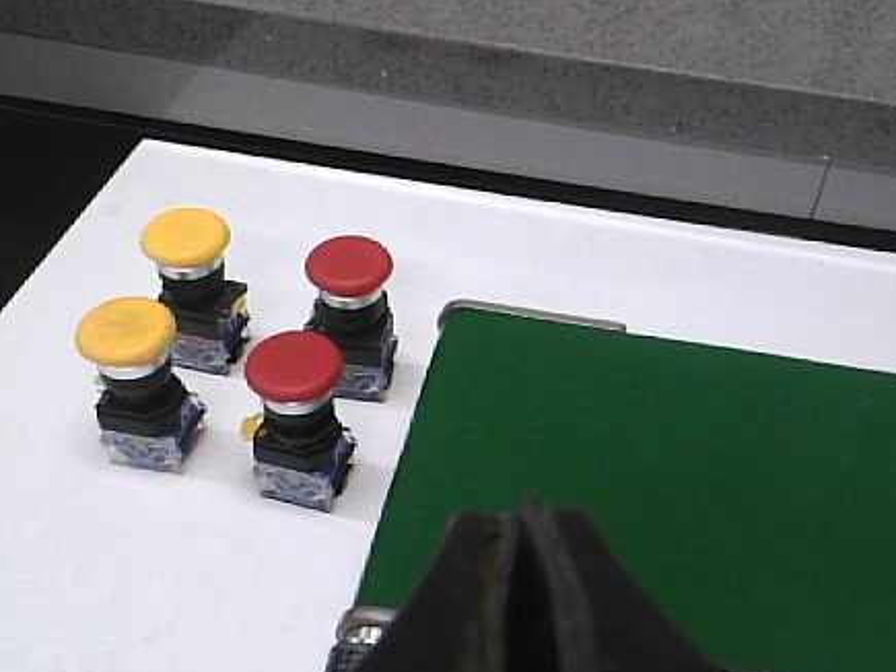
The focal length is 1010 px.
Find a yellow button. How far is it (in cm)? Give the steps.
Position in the image: (128, 332)
Edge pixels: (77, 331), (174, 331)
Size in the image = 174 − 77 = 97 px
Actual size ≈ 3.7 cm
Depth = focal length × actual size ÷ size in the image = 1010 × 3.7 ÷ 97 = 38.5 cm
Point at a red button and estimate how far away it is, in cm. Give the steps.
Position in the image: (349, 266)
Edge pixels: (308, 272), (391, 261)
Size in the image = √((391 − 308)² + (272 − 261)²) = 84 px
Actual size ≈ 3.7 cm
Depth = focal length × actual size ÷ size in the image = 1010 × 3.7 ÷ 84 = 44.5 cm
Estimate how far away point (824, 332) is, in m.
0.546
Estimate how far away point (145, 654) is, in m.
0.389
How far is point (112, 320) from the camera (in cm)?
41.0
